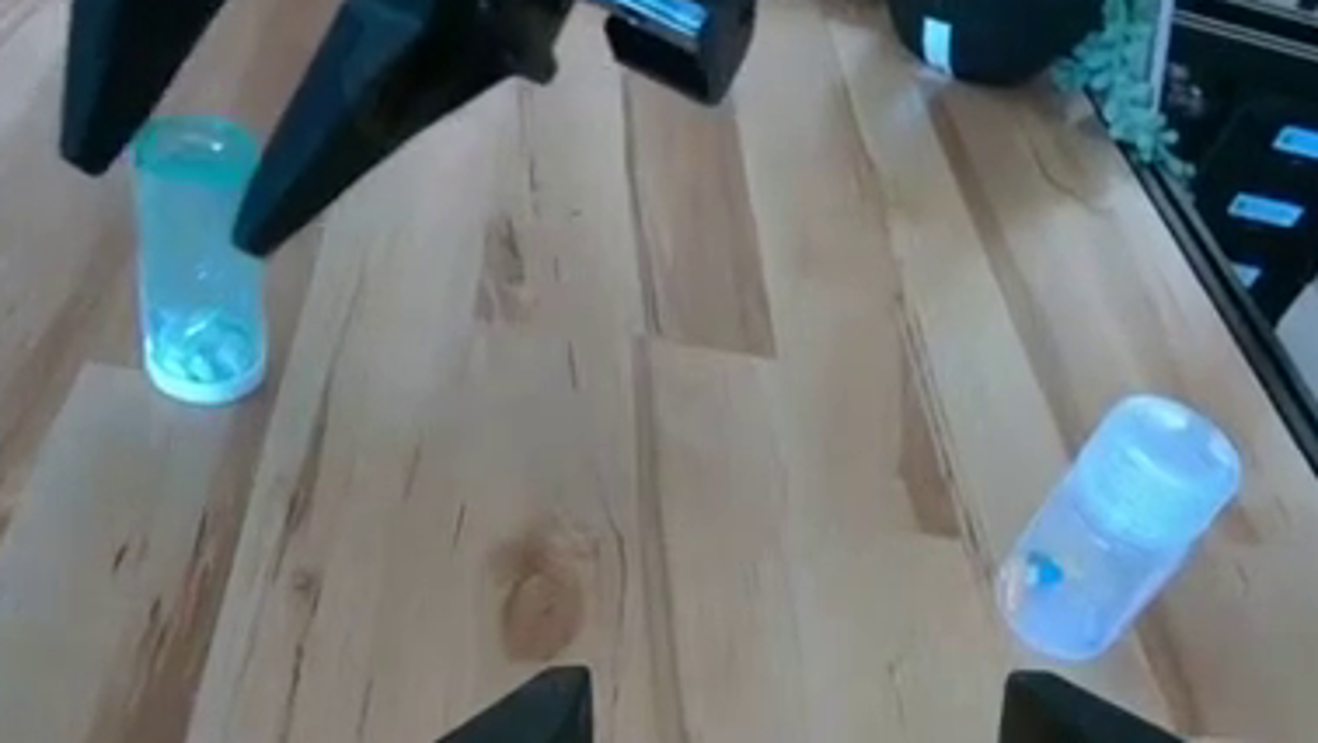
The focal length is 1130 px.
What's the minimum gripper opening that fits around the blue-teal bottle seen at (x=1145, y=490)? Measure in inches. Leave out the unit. 1.3
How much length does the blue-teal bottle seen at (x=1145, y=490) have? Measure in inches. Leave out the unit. 2.6
